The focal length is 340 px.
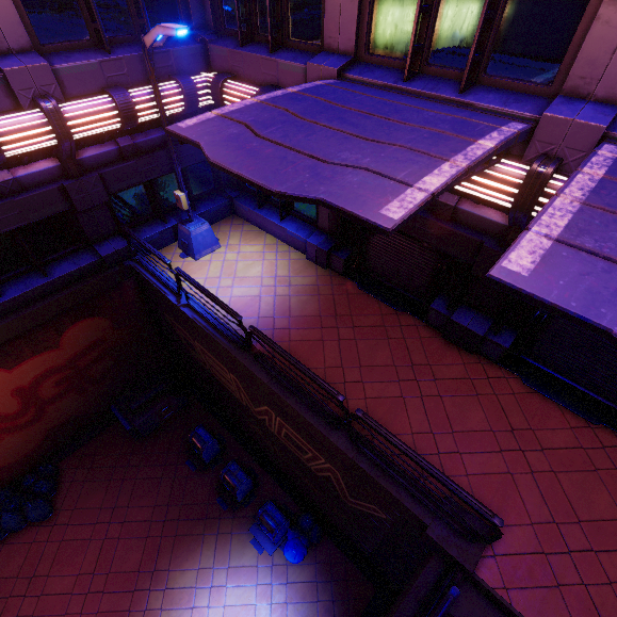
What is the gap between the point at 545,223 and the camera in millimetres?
3341

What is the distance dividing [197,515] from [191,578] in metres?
1.65

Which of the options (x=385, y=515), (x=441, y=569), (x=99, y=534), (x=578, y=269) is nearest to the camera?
(x=578, y=269)

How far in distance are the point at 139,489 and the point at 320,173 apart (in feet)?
40.9

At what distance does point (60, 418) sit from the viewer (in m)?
12.0

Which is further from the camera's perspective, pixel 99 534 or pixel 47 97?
pixel 99 534

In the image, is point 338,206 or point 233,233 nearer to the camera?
point 338,206

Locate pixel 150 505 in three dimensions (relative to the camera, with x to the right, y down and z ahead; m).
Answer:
(-5.29, 6.61, 11.36)

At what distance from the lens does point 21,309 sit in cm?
943

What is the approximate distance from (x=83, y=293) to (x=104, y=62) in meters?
6.11

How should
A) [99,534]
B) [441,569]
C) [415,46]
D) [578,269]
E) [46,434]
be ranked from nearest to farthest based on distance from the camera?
[578,269] < [441,569] < [415,46] < [99,534] < [46,434]

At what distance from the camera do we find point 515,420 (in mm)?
7588

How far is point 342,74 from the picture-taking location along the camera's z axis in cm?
738

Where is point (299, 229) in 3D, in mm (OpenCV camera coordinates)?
(-291, -2652, 11515)

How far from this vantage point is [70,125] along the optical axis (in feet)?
26.0

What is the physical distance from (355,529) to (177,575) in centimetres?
558

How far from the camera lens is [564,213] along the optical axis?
11.3 ft

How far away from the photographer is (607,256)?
2.99m

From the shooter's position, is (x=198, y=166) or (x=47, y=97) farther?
(x=198, y=166)

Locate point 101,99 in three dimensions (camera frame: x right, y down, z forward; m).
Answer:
(-4.94, -4.99, 8.21)

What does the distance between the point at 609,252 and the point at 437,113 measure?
3771mm

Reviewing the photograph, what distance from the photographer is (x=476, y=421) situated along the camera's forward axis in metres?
7.57

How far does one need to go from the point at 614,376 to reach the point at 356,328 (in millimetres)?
5757
